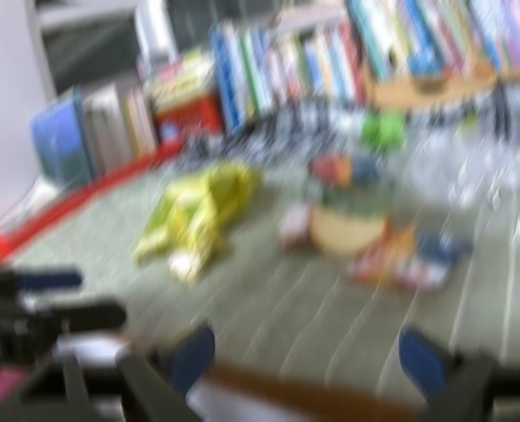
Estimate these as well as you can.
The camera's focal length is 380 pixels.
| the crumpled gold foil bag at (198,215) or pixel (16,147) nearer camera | The crumpled gold foil bag at (198,215). |
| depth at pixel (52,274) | 26.4 cm. |
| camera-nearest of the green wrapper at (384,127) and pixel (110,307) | Pixel (110,307). |
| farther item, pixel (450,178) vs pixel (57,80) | Pixel (57,80). |
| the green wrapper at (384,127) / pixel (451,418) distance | 35.9 cm. |
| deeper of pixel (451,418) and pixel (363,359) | Pixel (363,359). |
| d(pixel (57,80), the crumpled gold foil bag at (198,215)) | 85.6 cm. |
